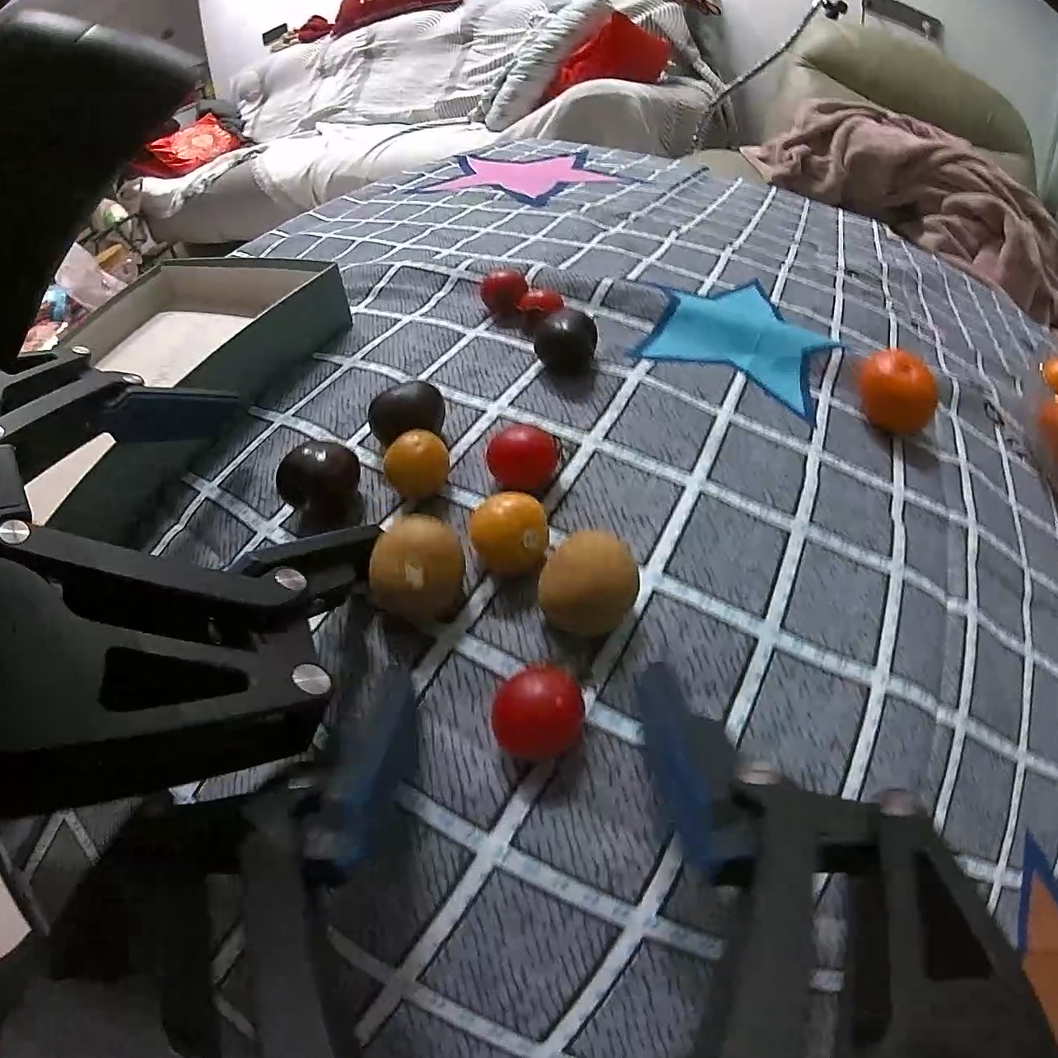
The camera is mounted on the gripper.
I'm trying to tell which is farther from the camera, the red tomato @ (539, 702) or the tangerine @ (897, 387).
the tangerine

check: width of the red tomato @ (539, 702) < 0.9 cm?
no

